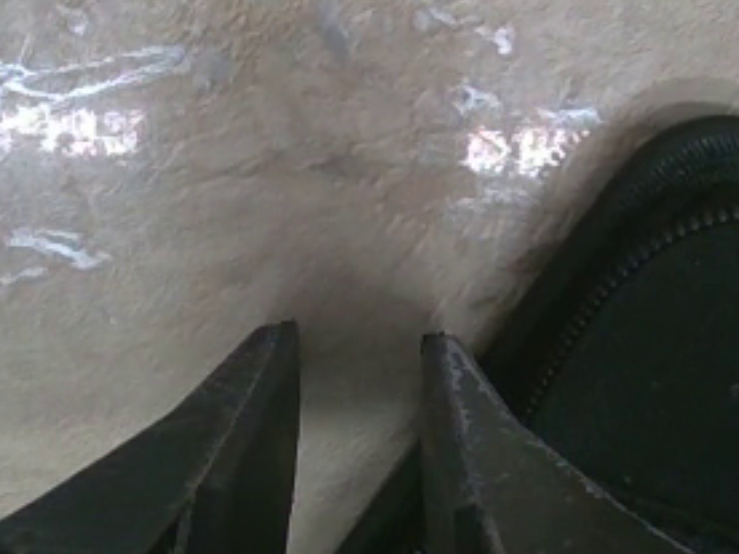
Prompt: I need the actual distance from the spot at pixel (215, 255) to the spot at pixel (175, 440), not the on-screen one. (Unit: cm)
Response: 4.7

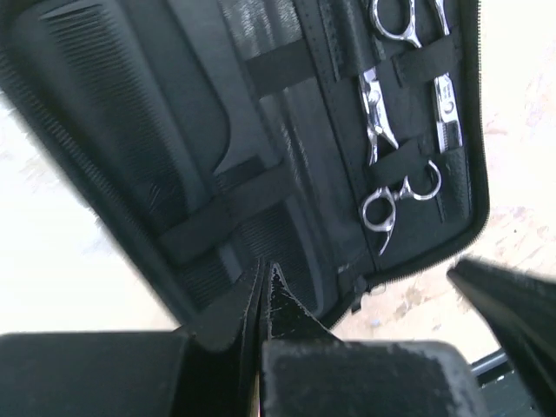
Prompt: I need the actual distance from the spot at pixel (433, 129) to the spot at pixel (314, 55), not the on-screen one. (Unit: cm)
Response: 8.6

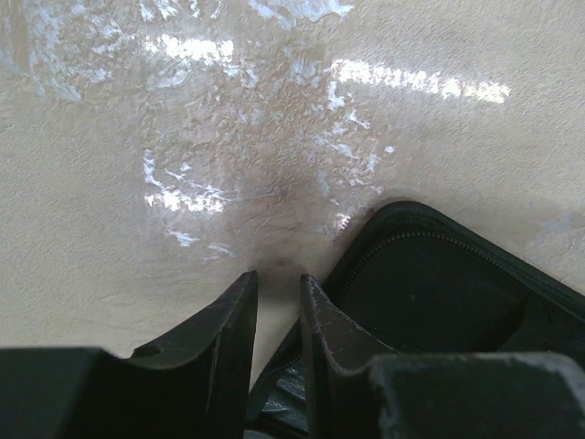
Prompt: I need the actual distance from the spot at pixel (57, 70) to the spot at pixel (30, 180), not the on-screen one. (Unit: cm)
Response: 4.3

